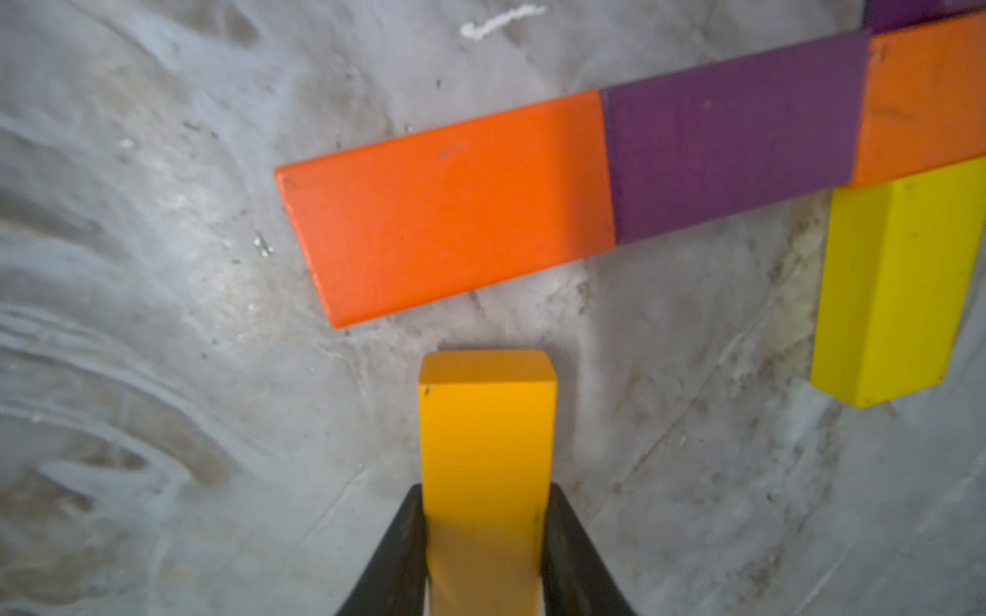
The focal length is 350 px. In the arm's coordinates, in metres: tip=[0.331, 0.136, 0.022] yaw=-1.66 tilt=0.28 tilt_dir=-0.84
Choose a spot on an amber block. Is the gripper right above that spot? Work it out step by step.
Amber block: at (486, 453)
Going straight down, the gripper lands at: (488, 502)
Gap right in the image ≈ -0.003 m
Gap up in the image ≈ 0.025 m
Image right, in the arm's axes = (cos(yaw), sin(yaw)) = (cos(-1.66), sin(-1.66)) = (-0.089, -0.996)
Image up, in the arm's axes = (-sin(yaw), cos(yaw)) = (0.996, -0.089)
Move = gap right × image right + gap up × image up = -0.003 × (-0.089, -0.996) + 0.025 × (0.996, -0.089) = (0.025, 0.001) m
Goal = tip + move = (0.331, 0.136) + (0.025, 0.001) = (0.356, 0.137) m
Distance to move = √(0.025² + 0.001²) = 0.025 m
Lined up (within 0.02 m)? 0.025 ≥ 0.02, so no
